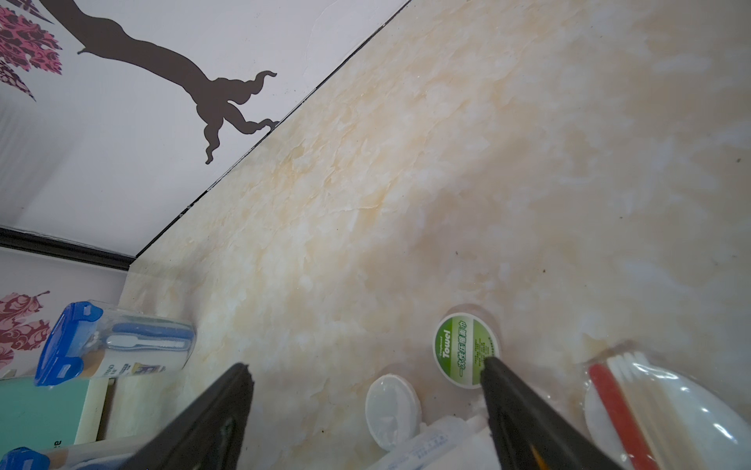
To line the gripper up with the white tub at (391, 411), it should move 1.9 cm right and 12.3 cm down.
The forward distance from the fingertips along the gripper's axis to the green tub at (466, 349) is 7.4 cm.
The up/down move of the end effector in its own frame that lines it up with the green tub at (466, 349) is 7.5 cm down.
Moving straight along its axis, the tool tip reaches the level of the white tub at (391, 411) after 6.0 cm.
